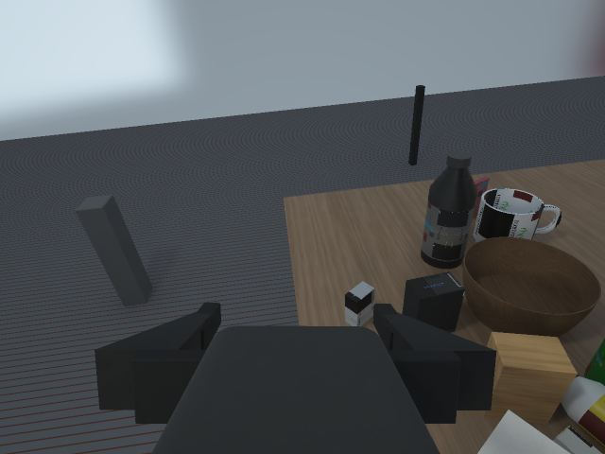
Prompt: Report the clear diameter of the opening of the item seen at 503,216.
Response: 3.1 in.

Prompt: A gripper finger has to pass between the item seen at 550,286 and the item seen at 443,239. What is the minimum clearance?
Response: 0.9 in.

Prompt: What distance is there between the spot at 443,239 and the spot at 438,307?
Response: 5.3 in.

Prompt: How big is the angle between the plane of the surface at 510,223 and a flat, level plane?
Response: 90°.

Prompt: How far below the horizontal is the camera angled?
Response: 33°.

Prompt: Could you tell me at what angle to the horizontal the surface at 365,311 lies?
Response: 90°.

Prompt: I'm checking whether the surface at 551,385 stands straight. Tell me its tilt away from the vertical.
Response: 0°.

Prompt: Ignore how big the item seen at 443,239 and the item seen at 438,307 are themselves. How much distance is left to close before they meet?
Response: 3.6 in.

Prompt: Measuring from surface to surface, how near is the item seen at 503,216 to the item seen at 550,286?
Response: 1.7 in.

